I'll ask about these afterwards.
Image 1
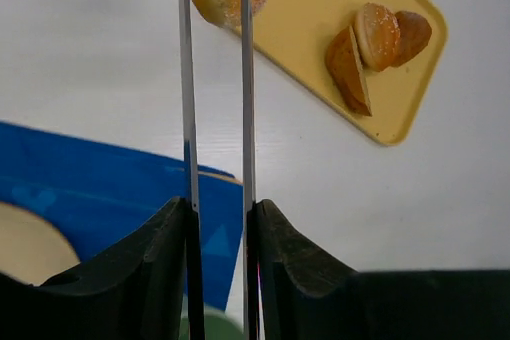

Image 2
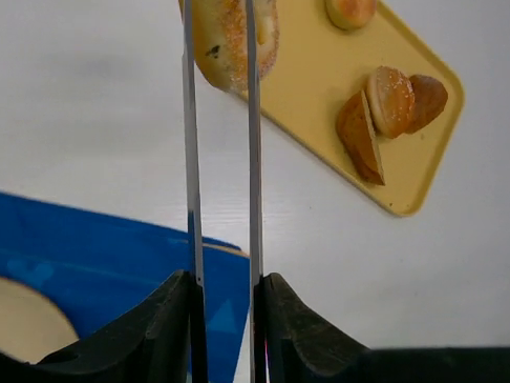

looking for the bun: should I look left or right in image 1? right
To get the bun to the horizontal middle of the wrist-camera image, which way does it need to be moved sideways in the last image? left
